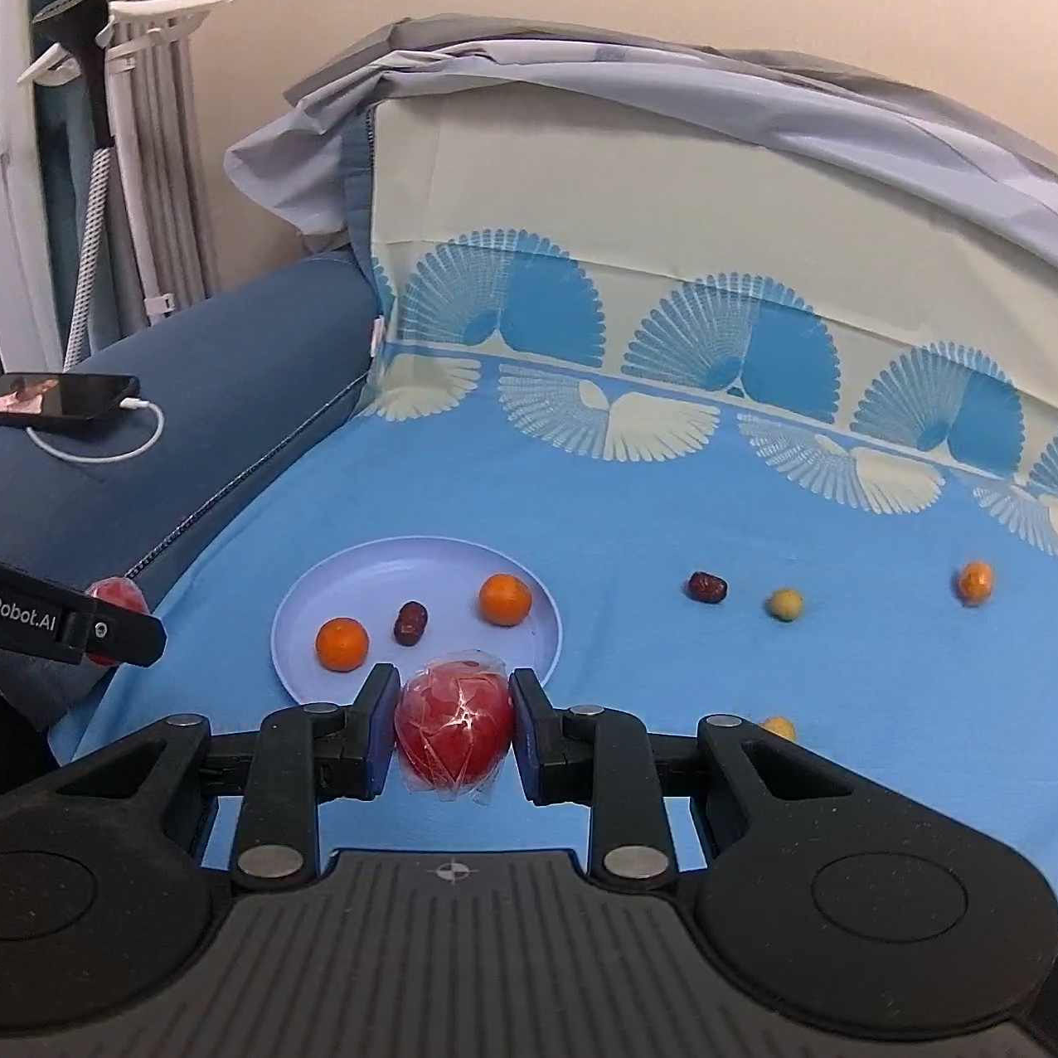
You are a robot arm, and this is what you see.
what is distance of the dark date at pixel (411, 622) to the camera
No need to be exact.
~43cm
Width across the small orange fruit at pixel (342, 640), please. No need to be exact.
~4cm
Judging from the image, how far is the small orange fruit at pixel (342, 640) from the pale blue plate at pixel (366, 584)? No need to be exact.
~8cm
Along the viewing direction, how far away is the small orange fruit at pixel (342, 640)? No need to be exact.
~40cm
